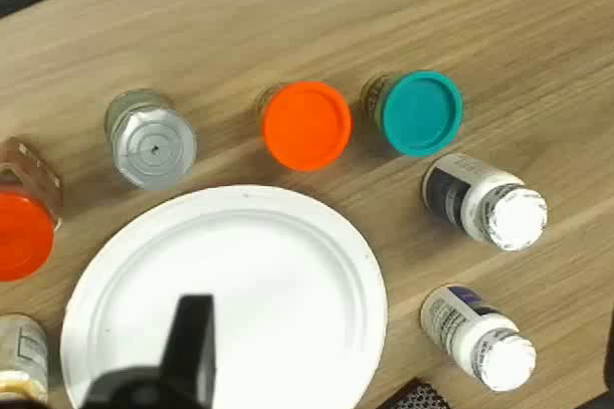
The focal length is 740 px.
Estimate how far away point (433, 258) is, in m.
0.53
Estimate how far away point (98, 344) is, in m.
0.46
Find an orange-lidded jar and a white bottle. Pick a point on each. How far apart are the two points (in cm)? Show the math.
Orange-lidded jar: at (6, 211), depth ≈ 33.6 cm
White bottle: at (466, 327), depth ≈ 49.2 cm
Difference in the image plane ≈ 26.1 cm
Depth difference = 49.2 − 33.6 = 15.6 cm
Total distance = √(difference in the image plane² + depth difference²) = √(26.1² + 15.6²) = 30.4 cm
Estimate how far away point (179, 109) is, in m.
0.45
